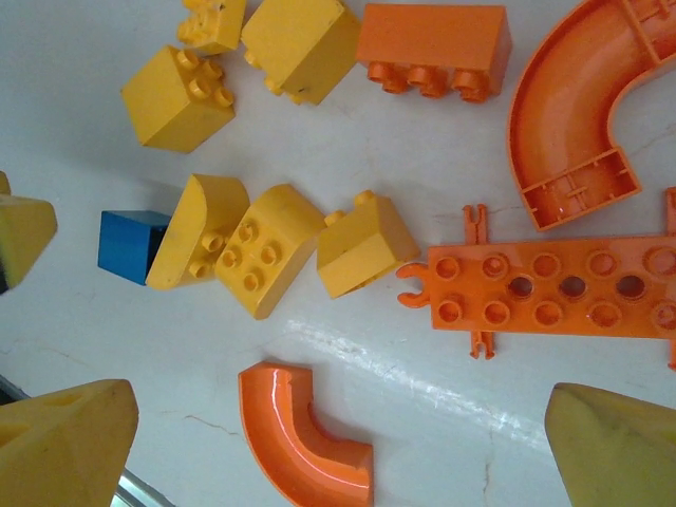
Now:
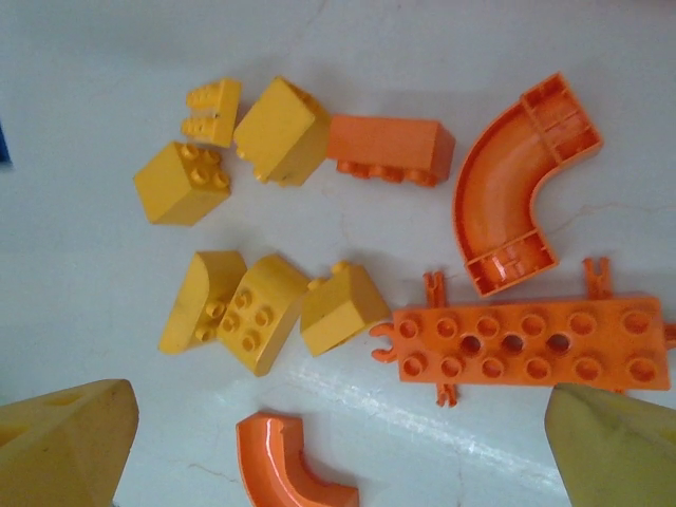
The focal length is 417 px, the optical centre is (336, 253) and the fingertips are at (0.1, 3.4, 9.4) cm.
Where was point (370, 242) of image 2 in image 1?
[399, 171]
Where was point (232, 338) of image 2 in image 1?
[233, 275]
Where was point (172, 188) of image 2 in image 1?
[166, 102]
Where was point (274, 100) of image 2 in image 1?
out of view
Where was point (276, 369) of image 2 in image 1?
[280, 313]
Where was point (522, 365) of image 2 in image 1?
[585, 312]
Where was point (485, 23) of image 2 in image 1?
out of view
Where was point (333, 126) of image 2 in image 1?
[365, 17]
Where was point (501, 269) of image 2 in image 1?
[566, 198]
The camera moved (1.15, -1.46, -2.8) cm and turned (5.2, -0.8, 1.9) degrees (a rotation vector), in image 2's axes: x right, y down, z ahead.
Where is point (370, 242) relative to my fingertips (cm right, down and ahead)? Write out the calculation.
Same point in image 1: (399, 171)
Lens distortion: small
Without the rotation = (399, 171) rotated by (-5.2, 0.8, -1.9) degrees = (402, 207)
Shift in y = 207 - 242 = -35 px
Pixels from centre = 207 - 253 = -46 px
Depth = (focal length * move down - pixels from centre * move ahead) / shift = (417 * (-1.46) - (-46) * (-2.8)) / (-35) = (-608.82 - 128.8) / (-35) = -737.62 / (-35) = 21.1 cm
Right of the camera = (x - centre x) * depth / focal length = (370 - 336) * 21.1 / 417 = 1.7 cm
Down from the camera = (y - centre y) * depth / focal length = (242 - 253) * 21.1 / 417 = -0.6 cm
Offset = (right, down, depth) - fingertips = (1.7, -0.6, 21.1) - (0.1, 3.4, 9.4) = (1.6, -4.0, 11.7) cm
Between the fingers? no
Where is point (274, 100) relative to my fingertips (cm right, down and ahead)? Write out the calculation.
Same point in image 1: out of view, so can't triangulate
Depth ≈ 19.3 cm
Right of the camera = (x - centre x) * depth / focal length = (274 - 336) * 19.3 / 417 = -2.9 cm
Down from the camera = (y - centre y) * depth / focal length = (100 - 253) * 19.3 / 417 = -7.1 cm
Offset = (right, down, depth) - fingertips = (-2.9, -7.1, 19.3) - (0.1, 3.4, 9.4) = (-3.0, -10.5, 9.9) cm
Between the fingers? no
